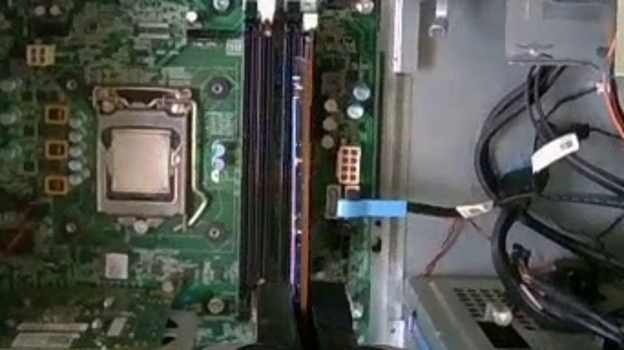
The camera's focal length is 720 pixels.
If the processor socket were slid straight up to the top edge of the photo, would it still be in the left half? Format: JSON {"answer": "yes"}
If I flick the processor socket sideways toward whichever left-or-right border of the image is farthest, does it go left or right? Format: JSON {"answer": "right"}
